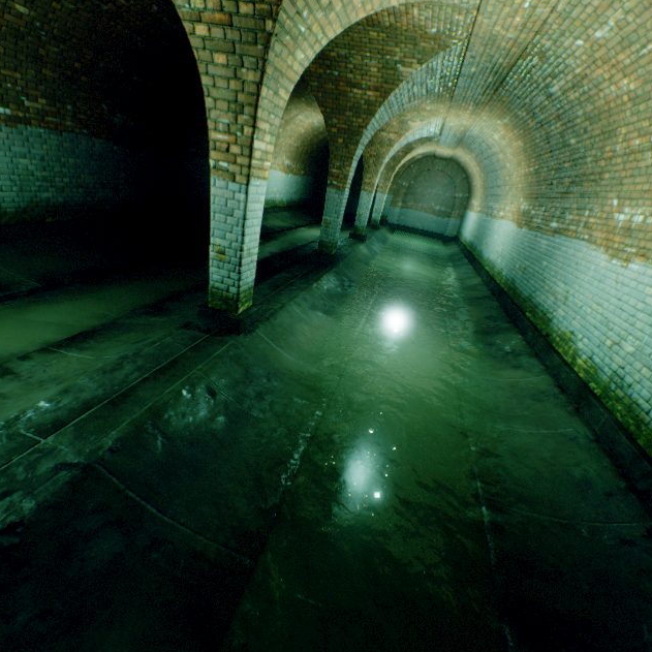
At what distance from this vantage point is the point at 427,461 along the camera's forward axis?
354 cm

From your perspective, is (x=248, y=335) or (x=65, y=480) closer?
(x=65, y=480)

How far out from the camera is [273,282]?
6497 mm

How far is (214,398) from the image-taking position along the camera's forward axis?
330 cm

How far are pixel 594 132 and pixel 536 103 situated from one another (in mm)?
1806

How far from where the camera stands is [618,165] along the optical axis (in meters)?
4.71

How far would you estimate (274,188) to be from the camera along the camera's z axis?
15.9m

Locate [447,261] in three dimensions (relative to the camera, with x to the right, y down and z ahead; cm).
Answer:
(537, -283, 1456)

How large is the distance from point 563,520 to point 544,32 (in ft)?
19.6

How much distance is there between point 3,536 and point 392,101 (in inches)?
336

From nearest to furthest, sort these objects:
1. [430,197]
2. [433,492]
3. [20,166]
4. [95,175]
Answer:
[433,492], [20,166], [95,175], [430,197]

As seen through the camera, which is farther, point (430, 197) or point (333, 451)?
point (430, 197)

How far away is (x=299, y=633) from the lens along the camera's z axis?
201 centimetres

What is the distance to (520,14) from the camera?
4.05 meters

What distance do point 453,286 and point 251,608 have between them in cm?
1003

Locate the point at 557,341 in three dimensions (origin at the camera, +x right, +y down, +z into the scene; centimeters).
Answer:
(378, 25, 538)

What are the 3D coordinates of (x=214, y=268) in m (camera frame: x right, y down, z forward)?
(-1.39, -0.72, 4.13)

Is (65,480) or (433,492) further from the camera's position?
(433,492)

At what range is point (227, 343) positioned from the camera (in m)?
4.05

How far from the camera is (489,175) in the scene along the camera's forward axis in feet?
44.1

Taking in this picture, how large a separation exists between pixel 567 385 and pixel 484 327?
2774 millimetres

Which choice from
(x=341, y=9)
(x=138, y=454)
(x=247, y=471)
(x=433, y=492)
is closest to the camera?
(x=138, y=454)

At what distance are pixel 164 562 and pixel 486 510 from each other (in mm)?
2595
